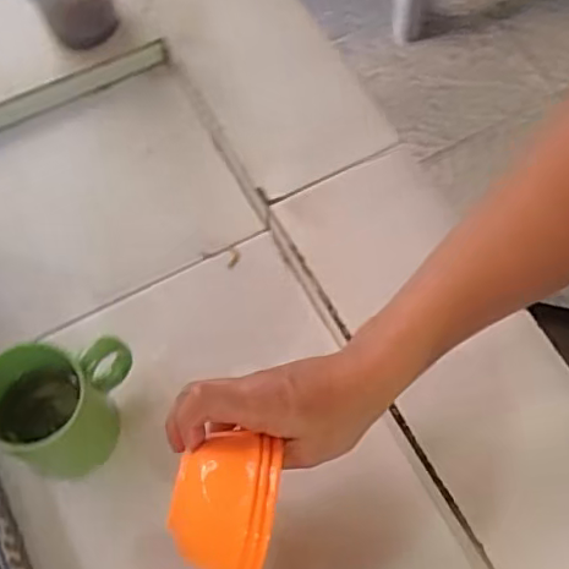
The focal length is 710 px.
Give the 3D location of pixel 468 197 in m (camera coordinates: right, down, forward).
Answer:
(0.387, -0.177, 1.523)

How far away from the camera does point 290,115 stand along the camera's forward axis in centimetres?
67.8

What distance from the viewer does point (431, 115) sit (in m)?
1.63

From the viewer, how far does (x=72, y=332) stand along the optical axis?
0.62m

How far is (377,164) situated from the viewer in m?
0.65

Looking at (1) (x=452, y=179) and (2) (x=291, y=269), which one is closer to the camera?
(2) (x=291, y=269)

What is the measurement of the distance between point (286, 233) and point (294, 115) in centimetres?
12.4

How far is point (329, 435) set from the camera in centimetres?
45.8

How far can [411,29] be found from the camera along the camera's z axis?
1735mm

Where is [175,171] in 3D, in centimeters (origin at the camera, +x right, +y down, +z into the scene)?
(-9.8, -9.9, 68.0)

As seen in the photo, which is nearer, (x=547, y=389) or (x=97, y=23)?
(x=547, y=389)

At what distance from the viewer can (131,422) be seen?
582 mm

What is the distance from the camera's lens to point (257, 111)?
2.235 feet

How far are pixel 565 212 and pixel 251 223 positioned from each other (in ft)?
1.00

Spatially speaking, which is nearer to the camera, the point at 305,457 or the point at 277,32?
the point at 305,457

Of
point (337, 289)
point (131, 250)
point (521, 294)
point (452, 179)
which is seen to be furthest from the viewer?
point (452, 179)

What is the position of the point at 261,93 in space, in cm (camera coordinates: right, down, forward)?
(-2.0, -17.1, 69.0)

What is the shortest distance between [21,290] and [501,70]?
1357mm

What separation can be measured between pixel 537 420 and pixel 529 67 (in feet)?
4.47

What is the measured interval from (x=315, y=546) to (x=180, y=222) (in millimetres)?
312

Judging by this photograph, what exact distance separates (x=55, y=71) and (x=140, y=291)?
0.23m

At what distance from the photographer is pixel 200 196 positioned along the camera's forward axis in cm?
66.4

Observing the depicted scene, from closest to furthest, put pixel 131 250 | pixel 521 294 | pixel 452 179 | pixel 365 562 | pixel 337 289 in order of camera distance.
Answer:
pixel 521 294, pixel 365 562, pixel 337 289, pixel 131 250, pixel 452 179
